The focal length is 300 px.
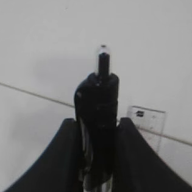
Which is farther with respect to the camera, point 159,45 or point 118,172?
point 159,45

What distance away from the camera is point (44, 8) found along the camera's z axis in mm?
485

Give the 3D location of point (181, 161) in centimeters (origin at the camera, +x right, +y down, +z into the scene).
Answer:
(9.8, 7.4, 35.4)

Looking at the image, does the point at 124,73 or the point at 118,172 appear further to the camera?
the point at 124,73

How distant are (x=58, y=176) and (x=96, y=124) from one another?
0.03 meters

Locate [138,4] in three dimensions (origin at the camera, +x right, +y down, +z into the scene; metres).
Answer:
(0.071, -0.151, 0.484)

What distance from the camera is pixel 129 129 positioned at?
0.347ft

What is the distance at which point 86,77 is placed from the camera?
1.364ft

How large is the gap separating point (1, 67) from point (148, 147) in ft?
1.22

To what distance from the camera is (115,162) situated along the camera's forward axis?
0.11 metres

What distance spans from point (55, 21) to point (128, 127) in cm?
39.3

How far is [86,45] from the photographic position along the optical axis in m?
0.44

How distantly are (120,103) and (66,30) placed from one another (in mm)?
152

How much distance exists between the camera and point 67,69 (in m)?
0.42

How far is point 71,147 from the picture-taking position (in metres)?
0.10

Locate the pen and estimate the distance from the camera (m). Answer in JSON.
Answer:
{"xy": [97, 97], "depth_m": 0.102}

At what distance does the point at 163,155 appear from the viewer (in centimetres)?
35.8

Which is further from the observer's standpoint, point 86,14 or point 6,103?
point 86,14
